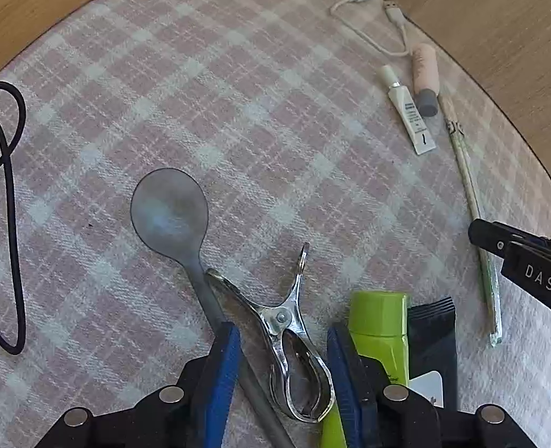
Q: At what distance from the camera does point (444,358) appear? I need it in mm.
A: Looks like 151 millimetres.
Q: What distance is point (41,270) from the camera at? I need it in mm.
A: Its depth is about 122 millimetres.
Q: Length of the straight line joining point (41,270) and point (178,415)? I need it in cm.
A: Around 10.3 centimetres.
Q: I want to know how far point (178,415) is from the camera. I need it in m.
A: Point (178,415) sits about 0.069 metres away.
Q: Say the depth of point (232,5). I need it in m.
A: About 0.189 metres.
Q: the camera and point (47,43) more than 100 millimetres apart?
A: yes
